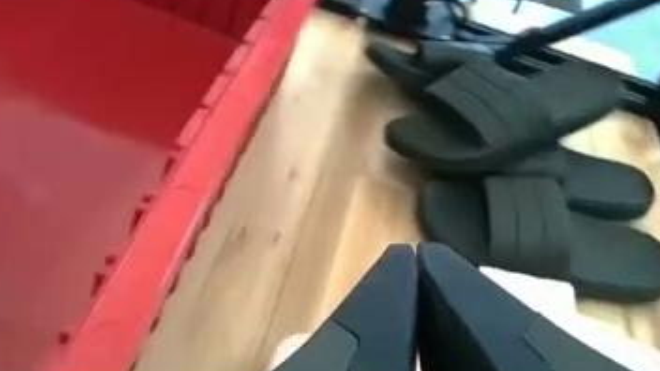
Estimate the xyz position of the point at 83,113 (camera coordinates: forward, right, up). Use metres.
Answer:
(0.528, -0.210, 0.062)

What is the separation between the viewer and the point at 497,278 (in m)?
0.461

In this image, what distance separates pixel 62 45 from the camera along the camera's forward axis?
22.81 inches

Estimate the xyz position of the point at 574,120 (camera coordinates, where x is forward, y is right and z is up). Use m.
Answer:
(0.557, 0.231, 0.061)

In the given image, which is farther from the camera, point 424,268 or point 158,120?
point 158,120

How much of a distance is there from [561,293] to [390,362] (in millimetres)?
428

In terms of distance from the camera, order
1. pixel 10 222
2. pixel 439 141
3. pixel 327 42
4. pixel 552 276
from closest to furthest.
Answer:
pixel 10 222
pixel 552 276
pixel 439 141
pixel 327 42

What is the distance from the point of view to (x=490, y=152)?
533 millimetres

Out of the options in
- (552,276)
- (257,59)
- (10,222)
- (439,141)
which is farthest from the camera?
(439,141)

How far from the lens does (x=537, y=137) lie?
0.545 metres

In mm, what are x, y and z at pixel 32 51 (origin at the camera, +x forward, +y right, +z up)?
(561, -269, 122)

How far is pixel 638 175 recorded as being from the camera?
626mm

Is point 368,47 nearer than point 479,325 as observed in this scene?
No

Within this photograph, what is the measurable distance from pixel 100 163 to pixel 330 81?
11.04 inches

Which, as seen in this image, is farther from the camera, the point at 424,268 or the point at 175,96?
the point at 175,96

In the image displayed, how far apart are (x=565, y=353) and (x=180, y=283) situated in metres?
0.404

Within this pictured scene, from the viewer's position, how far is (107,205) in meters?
0.466

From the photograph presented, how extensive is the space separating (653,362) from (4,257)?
0.475 m

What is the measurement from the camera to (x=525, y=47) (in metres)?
0.787

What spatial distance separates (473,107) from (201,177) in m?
0.369

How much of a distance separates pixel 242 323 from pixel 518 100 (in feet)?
1.042

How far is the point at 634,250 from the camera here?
550mm

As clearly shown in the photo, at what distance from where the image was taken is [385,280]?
87 mm
